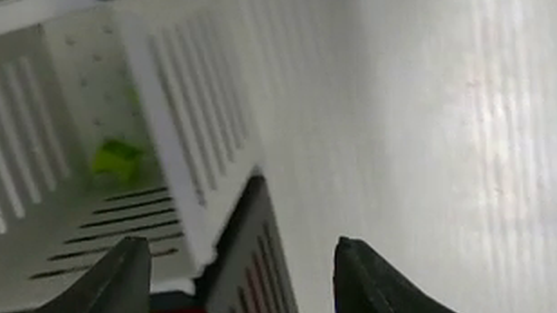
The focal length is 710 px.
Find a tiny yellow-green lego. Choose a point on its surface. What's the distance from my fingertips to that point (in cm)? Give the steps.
Where the fingertips would meet: pixel (240, 251), depth ≈ 14.9 cm
Tiny yellow-green lego: pixel (118, 158), depth ≈ 28.2 cm
Forward = object depth − fingertip depth = 28.2 − 14.9 = 13.3 cm
Right of the fingertips ≈ -5.1 cm
Down from the fingertips ≈ -1.8 cm
Distance = √(forward² + right² + down²) = √(13.3² + (-5.1)² + (-1.8)²) = 14.4 cm
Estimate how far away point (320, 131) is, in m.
0.278
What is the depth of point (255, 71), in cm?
27.5
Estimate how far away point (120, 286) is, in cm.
11.4
